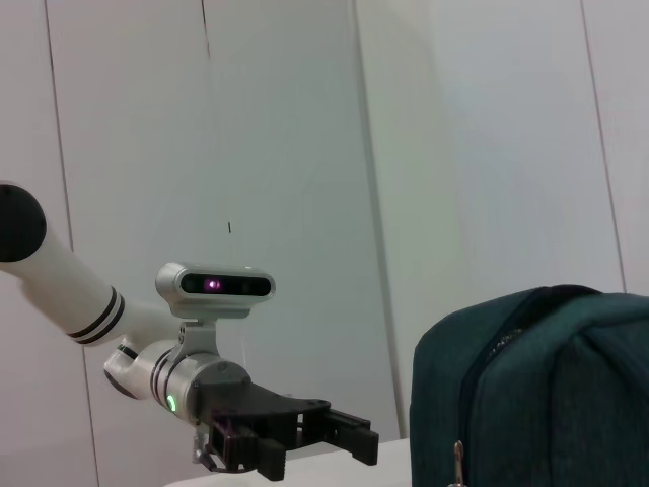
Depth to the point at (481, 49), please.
0.89 metres.
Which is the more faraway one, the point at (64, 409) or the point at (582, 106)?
The point at (64, 409).
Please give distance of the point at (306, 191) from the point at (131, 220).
0.40 metres.
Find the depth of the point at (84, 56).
1.42 metres.
